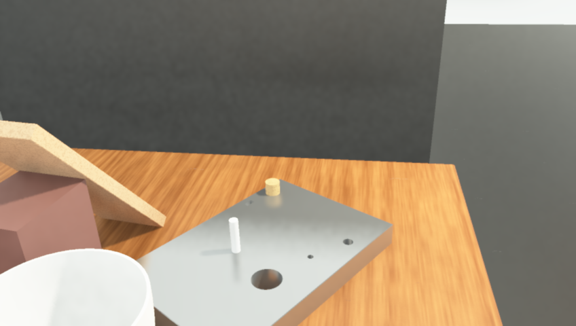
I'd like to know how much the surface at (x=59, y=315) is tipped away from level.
77 degrees
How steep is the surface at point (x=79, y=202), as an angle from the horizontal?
90 degrees
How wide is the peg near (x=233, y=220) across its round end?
7 millimetres
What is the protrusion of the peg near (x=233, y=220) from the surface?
31 millimetres
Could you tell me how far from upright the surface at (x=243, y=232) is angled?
90 degrees
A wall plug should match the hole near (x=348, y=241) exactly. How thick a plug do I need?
9 millimetres
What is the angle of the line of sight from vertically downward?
63 degrees
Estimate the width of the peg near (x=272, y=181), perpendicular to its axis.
15 millimetres
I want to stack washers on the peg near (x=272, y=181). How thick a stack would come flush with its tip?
13 millimetres
